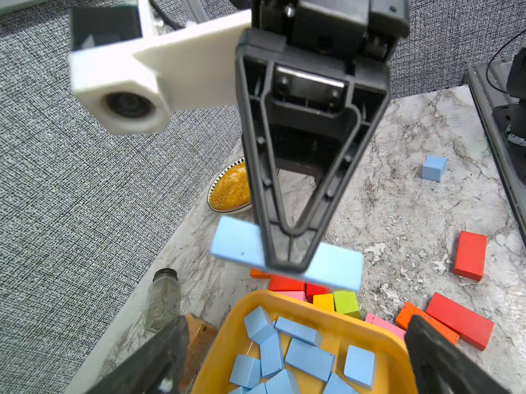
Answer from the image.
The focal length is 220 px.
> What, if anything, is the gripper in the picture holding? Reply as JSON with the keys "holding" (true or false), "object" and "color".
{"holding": true, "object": "rectangular block", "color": "light blue"}
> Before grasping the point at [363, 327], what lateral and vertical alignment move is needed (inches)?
2.9 to the right and 5.2 down
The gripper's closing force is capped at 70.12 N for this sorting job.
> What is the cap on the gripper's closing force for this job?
70.12 N
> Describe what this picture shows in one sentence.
A black robotic gripper holds a light blue block above a yellow-orange container of blue blocks on a marble-patterned table, with other colored blocks scattered around and a gray fabric-like surface behind.
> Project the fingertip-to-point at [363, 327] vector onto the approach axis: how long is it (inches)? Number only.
3.6
